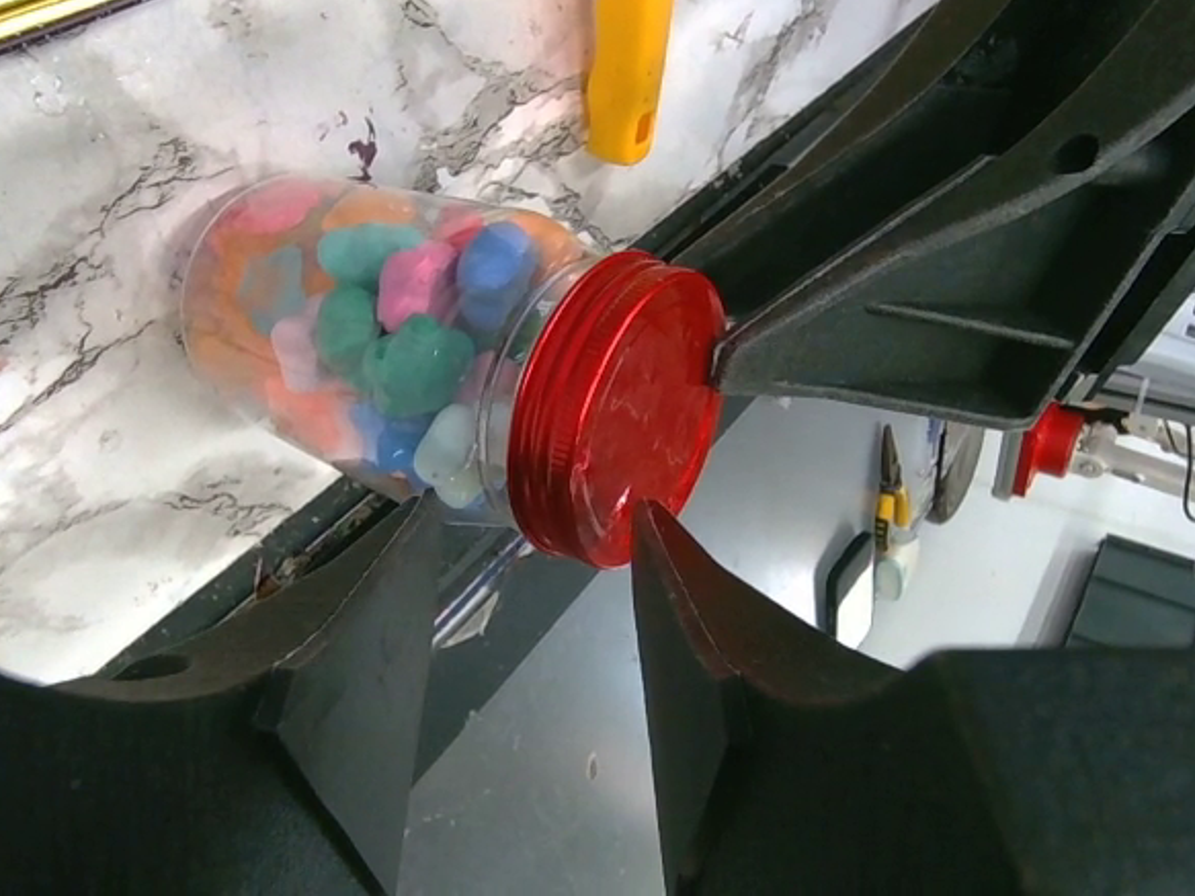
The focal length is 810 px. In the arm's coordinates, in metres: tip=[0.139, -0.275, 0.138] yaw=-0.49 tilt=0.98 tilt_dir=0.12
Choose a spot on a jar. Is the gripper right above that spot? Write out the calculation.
Jar: at (437, 343)
Spot straight below the gripper: (528, 513)
Error right in the picture ≈ 0.004 m
Error up in the picture ≈ 0.027 m
Picture right, in the arm's axes = (cos(yaw), sin(yaw)) = (cos(-0.49), sin(-0.49)) = (0.882, -0.471)
Picture up, in the arm's axes = (-sin(yaw), cos(yaw)) = (0.471, 0.882)
Move = error right × picture right + error up × picture up = 0.004 × (0.882, -0.471) + 0.027 × (0.471, 0.882) = (0.016, 0.022) m
New position = tip + move = (0.139, -0.275) + (0.016, 0.022) = (0.155, -0.253) m
Length of the move = √(0.016² + 0.022²) = 0.027 m
Lined up (within 0.02 m)? 0.027 ≥ 0.02, so no
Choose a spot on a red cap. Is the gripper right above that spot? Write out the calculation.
Red cap: at (615, 413)
Spot straight below the gripper: (528, 513)
Error right in the picture ≈ 0.011 m
Error up in the picture ≈ 0.020 m
Picture right, in the arm's axes = (cos(yaw), sin(yaw)) = (cos(-0.49), sin(-0.49)) = (0.882, -0.471)
Picture up, in the arm's axes = (-sin(yaw), cos(yaw)) = (0.471, 0.882)
Move = error right × picture right + error up × picture up = 0.011 × (0.882, -0.471) + 0.020 × (0.471, 0.882) = (0.019, 0.012) m
New position = tip + move = (0.139, -0.275) + (0.019, 0.012) = (0.158, -0.263) m
Length of the move = √(0.019² + 0.012²) = 0.022 m
Lined up (within 0.02 m)? 0.022 ≥ 0.02, so no
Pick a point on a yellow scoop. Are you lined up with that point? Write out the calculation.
Yellow scoop: at (634, 3)
Spot straight below the gripper: (528, 513)
Error right in the picture ≈ 0.157 m
Error up in the picture ≈ 0.103 m
Picture right, in the arm's axes = (cos(yaw), sin(yaw)) = (cos(-0.49), sin(-0.49)) = (0.882, -0.471)
Picture up, in the arm's axes = (-sin(yaw), cos(yaw)) = (0.471, 0.882)
Move = error right × picture right + error up × picture up = 0.157 × (0.882, -0.471) + 0.103 × (0.471, 0.882) = (0.187, 0.017) m
New position = tip + move = (0.139, -0.275) + (0.187, 0.017) = (0.326, -0.258) m
Length of the move = √(0.187² + 0.017²) = 0.188 m
Lined up (within 0.02 m)? 0.188 ≥ 0.02, so no
